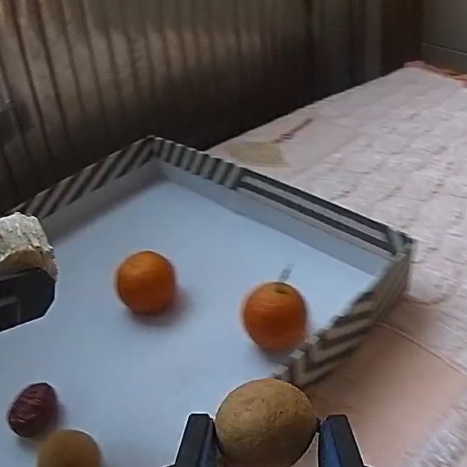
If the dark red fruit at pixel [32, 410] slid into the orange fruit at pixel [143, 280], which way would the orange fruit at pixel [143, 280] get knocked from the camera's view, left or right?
Right.

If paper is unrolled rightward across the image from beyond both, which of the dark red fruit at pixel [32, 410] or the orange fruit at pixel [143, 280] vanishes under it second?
The orange fruit.

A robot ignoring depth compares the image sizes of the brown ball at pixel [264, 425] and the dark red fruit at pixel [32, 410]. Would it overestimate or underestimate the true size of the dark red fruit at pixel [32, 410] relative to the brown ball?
Underestimate.

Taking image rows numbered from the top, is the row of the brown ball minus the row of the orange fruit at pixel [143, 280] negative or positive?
Positive.

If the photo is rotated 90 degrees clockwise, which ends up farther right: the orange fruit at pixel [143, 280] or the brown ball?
The orange fruit.

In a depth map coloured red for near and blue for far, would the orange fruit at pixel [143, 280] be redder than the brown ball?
No.

